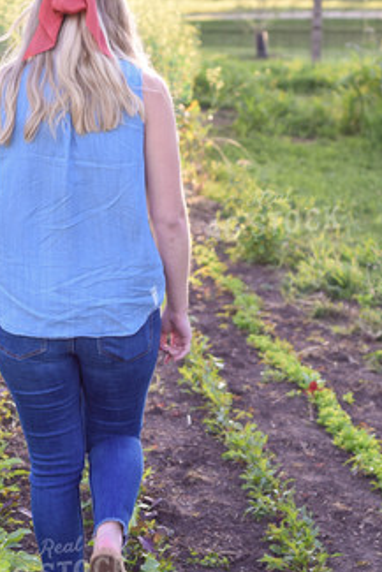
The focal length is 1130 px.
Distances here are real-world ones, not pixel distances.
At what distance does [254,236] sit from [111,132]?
4723 mm

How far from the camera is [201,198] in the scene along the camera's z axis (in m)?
8.96

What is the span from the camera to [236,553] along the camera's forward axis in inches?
151

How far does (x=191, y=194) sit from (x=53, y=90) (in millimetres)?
6396

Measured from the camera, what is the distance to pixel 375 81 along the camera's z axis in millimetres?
11496

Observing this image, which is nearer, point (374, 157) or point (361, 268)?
point (361, 268)

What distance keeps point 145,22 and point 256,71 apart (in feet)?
14.1

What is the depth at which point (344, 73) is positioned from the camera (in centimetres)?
1281

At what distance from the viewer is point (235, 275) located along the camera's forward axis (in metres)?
7.12

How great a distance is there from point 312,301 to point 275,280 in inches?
20.5

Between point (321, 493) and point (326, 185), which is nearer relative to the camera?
point (321, 493)

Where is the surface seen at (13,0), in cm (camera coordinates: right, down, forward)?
(-152, -243, 975)

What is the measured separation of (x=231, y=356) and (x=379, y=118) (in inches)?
234

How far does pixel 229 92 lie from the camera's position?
12.8m

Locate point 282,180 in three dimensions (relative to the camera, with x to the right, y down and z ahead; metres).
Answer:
(0.76, -0.87, 9.43)

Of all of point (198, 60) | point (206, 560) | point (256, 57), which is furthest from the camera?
point (256, 57)

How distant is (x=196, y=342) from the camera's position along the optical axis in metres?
5.67

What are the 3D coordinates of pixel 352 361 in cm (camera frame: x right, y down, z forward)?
(82, 38, 572)

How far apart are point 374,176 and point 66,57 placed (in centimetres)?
725

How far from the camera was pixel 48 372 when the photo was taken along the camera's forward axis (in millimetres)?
2778

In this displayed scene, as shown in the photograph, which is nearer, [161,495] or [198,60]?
[161,495]

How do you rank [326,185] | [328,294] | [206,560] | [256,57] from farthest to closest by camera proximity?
[256,57] > [326,185] > [328,294] > [206,560]

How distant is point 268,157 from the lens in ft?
34.7
